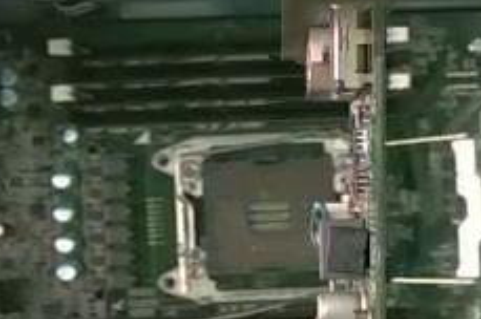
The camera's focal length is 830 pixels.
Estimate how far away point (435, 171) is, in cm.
38.1
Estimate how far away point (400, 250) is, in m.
0.380
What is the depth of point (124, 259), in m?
0.371
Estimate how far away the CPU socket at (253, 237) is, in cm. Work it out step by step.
Real size ≈ 7.5 cm
Endpoints: (253, 135), (253, 301)
Size in pixels = 301 - 135 = 166 px
Distance from the camera = focal length * real size / size in pixels = 830 * 7.5 / 166 = 37.5 cm
